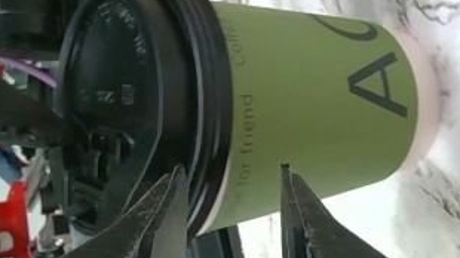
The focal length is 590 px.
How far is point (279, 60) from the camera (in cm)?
17.5
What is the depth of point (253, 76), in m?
0.165
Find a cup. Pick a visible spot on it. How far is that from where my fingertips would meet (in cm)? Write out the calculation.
Where the fingertips would meet: at (232, 188), depth ≈ 14.9 cm
Cup: at (227, 92), depth ≈ 15.8 cm
Ahead = object depth - fingertip depth = 15.8 - 14.9 = 0.9 cm
Right of the fingertips ≈ -0.2 cm
Down from the fingertips ≈ -2.5 cm
Straight-line distance = √(ahead² + right² + down²) = √(0.9² + (-0.2)² + (-2.5)²) = 2.7 cm
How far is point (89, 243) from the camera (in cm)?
9.9
